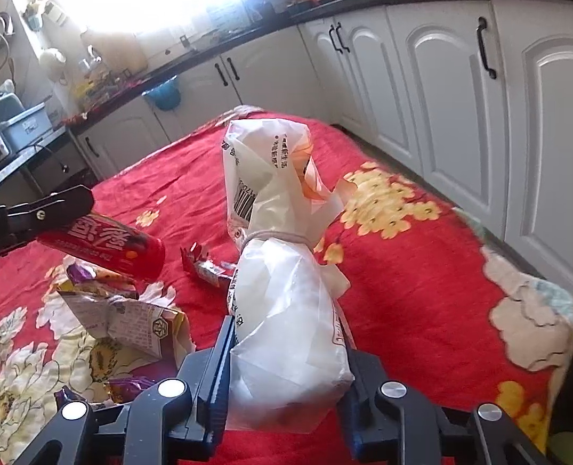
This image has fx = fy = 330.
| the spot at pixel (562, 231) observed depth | 0.49 m |
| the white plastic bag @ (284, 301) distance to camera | 0.10 m |
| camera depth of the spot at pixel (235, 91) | 1.51 m |
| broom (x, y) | broom not found |
